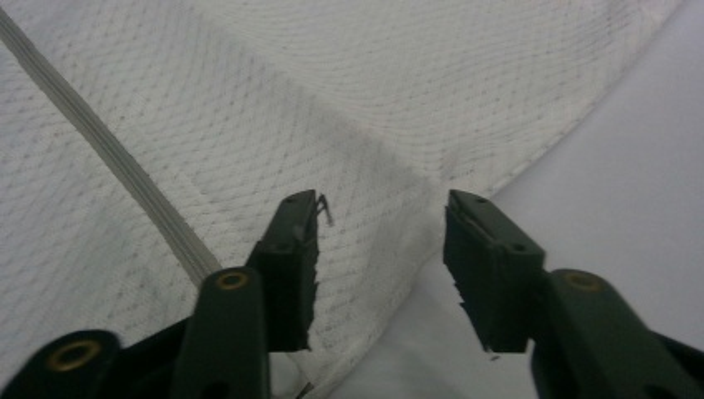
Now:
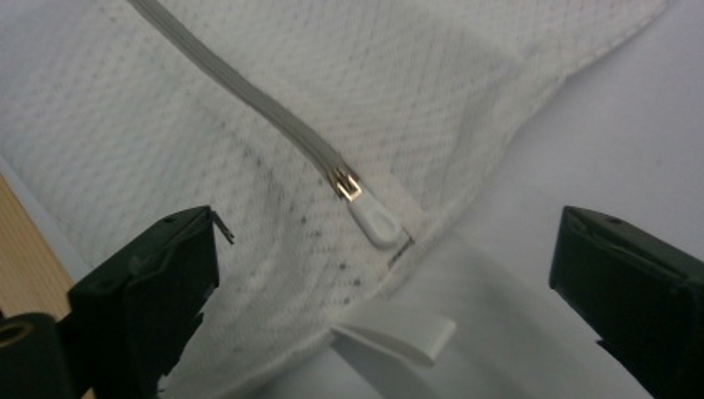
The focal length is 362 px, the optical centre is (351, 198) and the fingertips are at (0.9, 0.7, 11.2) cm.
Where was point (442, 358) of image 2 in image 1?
out of view
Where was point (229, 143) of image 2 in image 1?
[128, 269]
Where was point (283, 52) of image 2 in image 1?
[200, 152]
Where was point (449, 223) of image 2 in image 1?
[355, 361]
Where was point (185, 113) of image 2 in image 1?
[88, 224]
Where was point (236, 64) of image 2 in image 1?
[149, 165]
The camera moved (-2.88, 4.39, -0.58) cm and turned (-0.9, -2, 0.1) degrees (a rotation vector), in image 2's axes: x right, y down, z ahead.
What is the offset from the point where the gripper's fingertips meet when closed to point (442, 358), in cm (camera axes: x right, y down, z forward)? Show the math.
Match in image 1: out of view, so can't triangulate
Estimated depth ≈ 11.7 cm
Right of the camera = (x - centre x) · depth / focal length = (442 - 351) · 11.7 / 362 = 2.9 cm
Down from the camera = (y - centre y) · depth / focal length = (358 - 198) · 11.7 / 362 = 5.2 cm
From the fingertips = (right, down, depth) - fingertips = (2.9, 5.2, 11.7) - (0.9, 0.7, 11.2) = (2.0, 4.5, 0.5) cm
Would closing now pinch that exact spot? no
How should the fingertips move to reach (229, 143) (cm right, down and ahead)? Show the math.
Match in image 1: (128, 269)
Lens distortion: small
Corrected for the turn = (128, 269) rotated by (0.9, 2, -0.1) degrees = (146, 262)
Parallax in y = 262 - 143 = 119 px
Pixels from centre = 262 - 198 = 64 px
Depth = (focal length · move down - pixels from centre · move ahead) / parallax = (362 · 4.39 - 64 · (-0.58)) / 119 = (1589.18 - (-37.12)) / 119 = 1626.3 / 119 = 13.7 cm
Right of the camera = (x - centre x) · depth / focal length = (229 - 351) · 13.7 / 362 = -4.6 cm
Down from the camera = (y - centre y) · depth / focal length = (143 - 198) · 13.7 / 362 = -2.1 cm
From the fingertips = (right, down, depth) - fingertips = (-4.6, -2.1, 13.7) - (0.9, 0.7, 11.2) = (-5.5, -2.8, 2.5) cm
Would closing now pinch that exact spot? no
